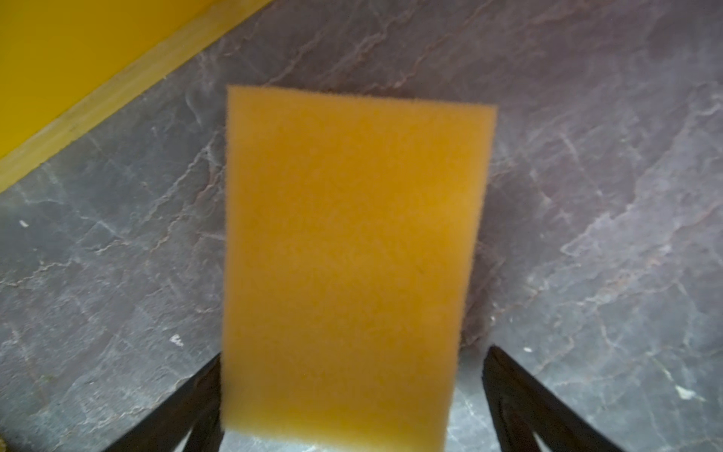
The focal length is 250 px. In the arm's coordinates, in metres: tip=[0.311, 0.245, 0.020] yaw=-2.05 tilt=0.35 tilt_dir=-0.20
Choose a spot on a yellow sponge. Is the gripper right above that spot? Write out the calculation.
Yellow sponge: at (307, 295)
Where the gripper would land: (358, 366)
Gap right in the picture ≈ -0.013 m
Gap up in the picture ≈ 0.033 m
Picture right, in the arm's axes = (cos(yaw), sin(yaw)) = (cos(-2.05), sin(-2.05)) = (-0.461, -0.887)
Picture up, in the arm's axes = (-sin(yaw), cos(yaw)) = (0.887, -0.461)
Move = gap right × picture right + gap up × picture up = -0.013 × (-0.461, -0.887) + 0.033 × (0.887, -0.461) = (0.035, -0.004) m
New position = tip + move = (0.311, 0.245) + (0.035, -0.004) = (0.346, 0.241) m
Distance to move = √(0.035² + (-0.004)²) = 0.035 m
Lined up (within 0.02 m)? 0.035 ≥ 0.02, so no
